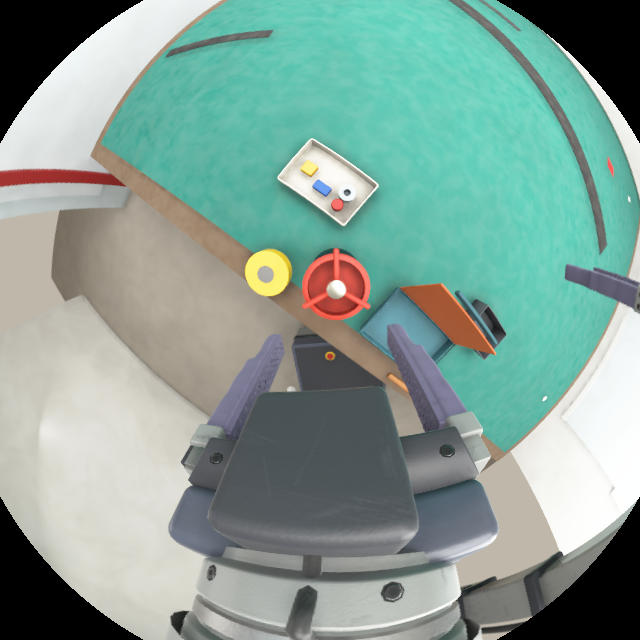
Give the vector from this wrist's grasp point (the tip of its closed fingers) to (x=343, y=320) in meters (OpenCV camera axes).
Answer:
(0.045, -0.014, 0.360)

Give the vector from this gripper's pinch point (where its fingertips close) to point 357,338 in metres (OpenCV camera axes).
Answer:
(0.084, 0.032, 0.383)

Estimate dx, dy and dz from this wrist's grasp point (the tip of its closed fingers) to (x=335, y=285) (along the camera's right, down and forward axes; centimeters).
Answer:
(1.1, -6.4, 14.6)

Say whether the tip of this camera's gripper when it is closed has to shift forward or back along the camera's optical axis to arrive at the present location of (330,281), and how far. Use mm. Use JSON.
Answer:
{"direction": "forward", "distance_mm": 156}

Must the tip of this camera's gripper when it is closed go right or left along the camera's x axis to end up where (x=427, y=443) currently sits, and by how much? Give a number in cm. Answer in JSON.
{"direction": "right", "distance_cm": 1.9}

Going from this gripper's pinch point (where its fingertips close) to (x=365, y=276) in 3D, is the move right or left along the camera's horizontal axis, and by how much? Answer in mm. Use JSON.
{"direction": "right", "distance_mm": 57}

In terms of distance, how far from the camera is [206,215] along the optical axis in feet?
1.480

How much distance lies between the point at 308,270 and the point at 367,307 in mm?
106

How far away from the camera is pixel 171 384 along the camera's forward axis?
1.620m

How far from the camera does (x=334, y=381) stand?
115.3 centimetres

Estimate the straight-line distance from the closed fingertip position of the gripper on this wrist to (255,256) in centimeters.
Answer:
35.9

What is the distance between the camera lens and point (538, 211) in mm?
365

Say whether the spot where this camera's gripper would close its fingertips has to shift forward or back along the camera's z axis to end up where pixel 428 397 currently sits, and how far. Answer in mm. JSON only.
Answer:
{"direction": "back", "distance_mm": 86}

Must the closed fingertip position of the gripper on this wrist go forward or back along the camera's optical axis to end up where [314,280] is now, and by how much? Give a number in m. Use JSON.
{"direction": "forward", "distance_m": 0.177}

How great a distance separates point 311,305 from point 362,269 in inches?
3.75

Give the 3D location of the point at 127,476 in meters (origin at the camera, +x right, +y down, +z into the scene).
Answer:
(-1.292, 1.050, 0.793)

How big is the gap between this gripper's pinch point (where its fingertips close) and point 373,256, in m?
0.357

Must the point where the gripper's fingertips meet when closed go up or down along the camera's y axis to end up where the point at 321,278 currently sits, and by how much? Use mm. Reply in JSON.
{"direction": "up", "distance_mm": 80}

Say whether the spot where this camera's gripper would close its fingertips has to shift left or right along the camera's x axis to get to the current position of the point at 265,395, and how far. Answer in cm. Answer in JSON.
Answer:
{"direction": "left", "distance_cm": 2.4}

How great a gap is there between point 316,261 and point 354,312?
98mm
